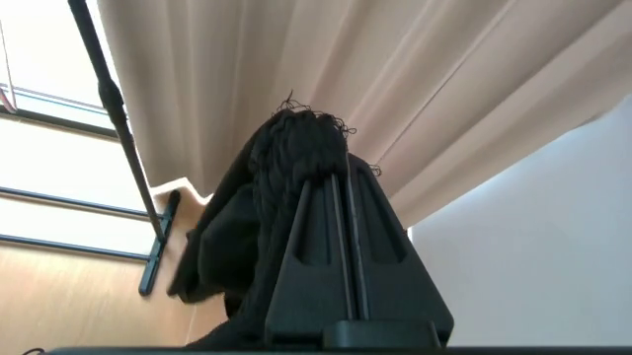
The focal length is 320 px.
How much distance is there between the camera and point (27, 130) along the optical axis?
3.590ft

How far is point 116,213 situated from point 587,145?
141.6 cm

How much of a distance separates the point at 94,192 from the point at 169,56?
0.686 m

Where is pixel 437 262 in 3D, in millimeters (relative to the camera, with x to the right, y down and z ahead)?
(485, 338, 1248)

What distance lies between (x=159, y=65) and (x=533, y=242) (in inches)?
42.07

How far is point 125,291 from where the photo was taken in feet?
3.300

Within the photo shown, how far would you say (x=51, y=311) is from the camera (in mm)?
924

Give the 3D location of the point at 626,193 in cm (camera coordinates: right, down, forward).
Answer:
(69.8, 3.8, 70.4)

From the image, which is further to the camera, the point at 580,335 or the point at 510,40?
the point at 580,335

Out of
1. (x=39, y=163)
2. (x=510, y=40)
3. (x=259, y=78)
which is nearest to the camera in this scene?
(x=510, y=40)

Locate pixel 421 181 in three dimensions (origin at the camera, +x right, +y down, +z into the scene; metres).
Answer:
(0.328, 0.015, 0.980)

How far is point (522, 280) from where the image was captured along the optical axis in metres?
0.906

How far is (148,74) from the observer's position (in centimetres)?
71.0

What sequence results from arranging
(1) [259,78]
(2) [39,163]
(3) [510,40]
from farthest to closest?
(2) [39,163] → (1) [259,78] → (3) [510,40]

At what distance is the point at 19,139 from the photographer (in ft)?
3.526

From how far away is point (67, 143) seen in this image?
1.123m

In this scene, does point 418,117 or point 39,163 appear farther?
point 39,163

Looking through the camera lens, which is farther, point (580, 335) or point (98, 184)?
point (98, 184)

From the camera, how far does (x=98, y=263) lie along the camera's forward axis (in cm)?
101.2

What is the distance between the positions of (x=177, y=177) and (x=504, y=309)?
1145mm

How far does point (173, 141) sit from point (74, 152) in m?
0.479

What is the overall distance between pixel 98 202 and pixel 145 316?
41.7cm

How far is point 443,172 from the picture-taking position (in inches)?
35.88
